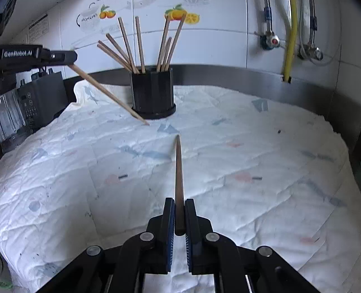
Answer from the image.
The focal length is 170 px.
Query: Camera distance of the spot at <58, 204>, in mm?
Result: 172 mm
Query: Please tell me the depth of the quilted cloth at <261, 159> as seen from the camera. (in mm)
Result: 247 mm
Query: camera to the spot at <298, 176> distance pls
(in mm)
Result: 209 mm
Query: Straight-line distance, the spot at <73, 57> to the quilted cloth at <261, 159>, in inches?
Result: 12.2 in
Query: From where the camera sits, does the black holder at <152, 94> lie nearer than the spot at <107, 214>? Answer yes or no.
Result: no
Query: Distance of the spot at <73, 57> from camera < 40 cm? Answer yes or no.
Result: yes
